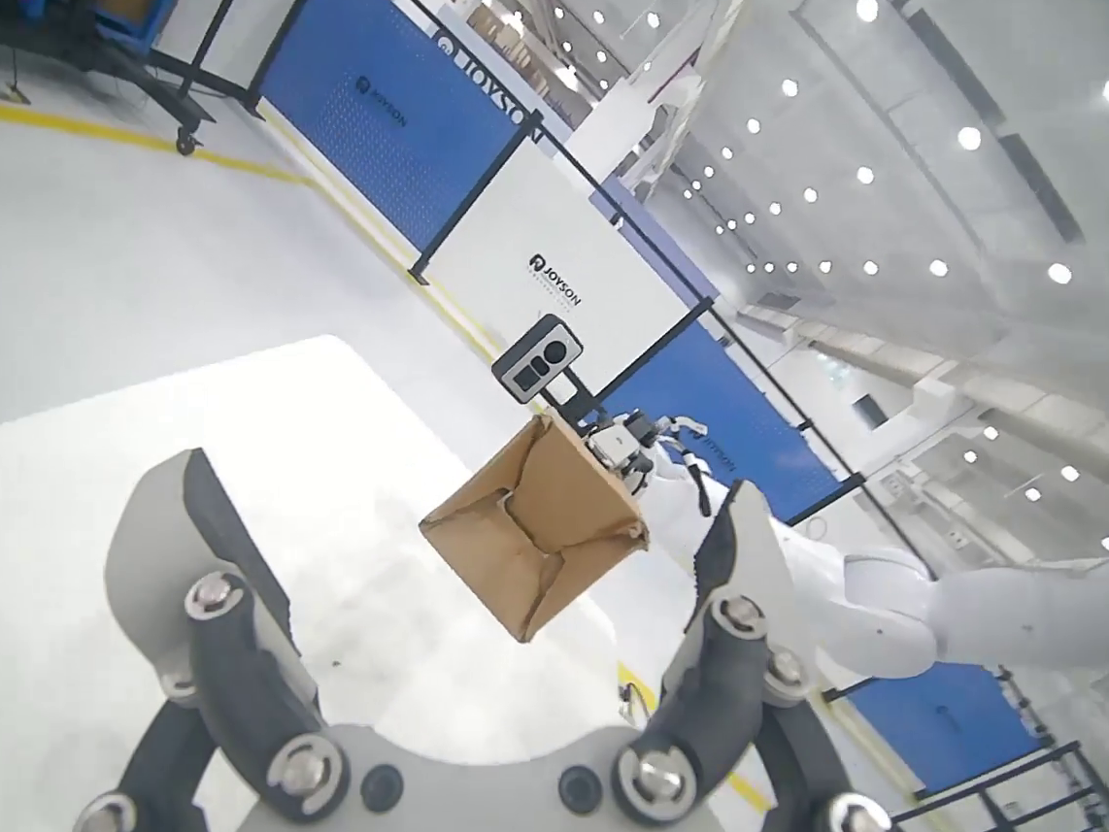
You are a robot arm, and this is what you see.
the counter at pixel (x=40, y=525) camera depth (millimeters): 253
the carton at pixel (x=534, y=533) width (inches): 3
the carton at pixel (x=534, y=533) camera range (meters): 0.24
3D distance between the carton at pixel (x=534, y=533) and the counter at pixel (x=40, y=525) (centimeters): 28
